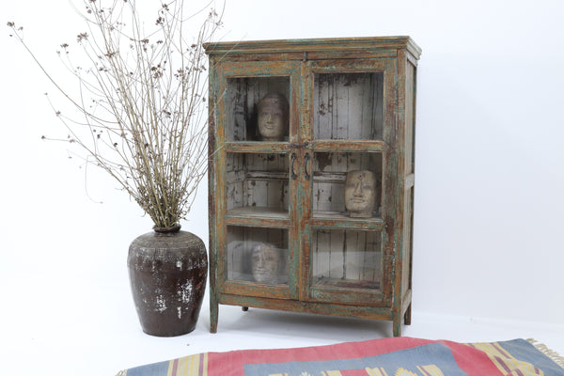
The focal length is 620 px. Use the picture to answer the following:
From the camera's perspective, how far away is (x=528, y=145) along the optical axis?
3.39 metres

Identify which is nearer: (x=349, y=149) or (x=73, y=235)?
(x=349, y=149)

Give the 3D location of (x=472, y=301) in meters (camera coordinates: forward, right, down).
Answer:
(3.54, 1.09, 0.65)

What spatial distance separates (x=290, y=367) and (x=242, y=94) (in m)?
1.39

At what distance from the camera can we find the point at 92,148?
4.14 m

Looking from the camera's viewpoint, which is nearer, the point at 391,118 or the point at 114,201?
the point at 391,118

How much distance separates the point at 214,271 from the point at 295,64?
1.17 metres

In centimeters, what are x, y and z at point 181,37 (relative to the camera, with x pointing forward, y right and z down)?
(387, -62, -94)

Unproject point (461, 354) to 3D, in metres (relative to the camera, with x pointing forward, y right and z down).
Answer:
(2.78, 0.80, 0.75)

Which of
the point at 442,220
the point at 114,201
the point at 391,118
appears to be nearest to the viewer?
the point at 391,118

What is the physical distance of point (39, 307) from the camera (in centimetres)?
374

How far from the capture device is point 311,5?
3.64 m

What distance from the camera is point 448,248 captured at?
3.56m

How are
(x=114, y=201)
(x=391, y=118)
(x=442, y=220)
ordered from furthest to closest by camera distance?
(x=114, y=201)
(x=442, y=220)
(x=391, y=118)

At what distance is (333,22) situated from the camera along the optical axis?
361 centimetres

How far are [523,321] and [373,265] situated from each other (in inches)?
40.4

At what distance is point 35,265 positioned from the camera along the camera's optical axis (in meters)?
4.41

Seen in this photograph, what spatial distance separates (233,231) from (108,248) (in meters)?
1.33

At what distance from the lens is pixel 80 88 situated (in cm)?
408

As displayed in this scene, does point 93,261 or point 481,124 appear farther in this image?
point 93,261

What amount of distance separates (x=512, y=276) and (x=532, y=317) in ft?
0.80

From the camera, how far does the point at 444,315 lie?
3592 millimetres

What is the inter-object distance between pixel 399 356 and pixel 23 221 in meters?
2.90
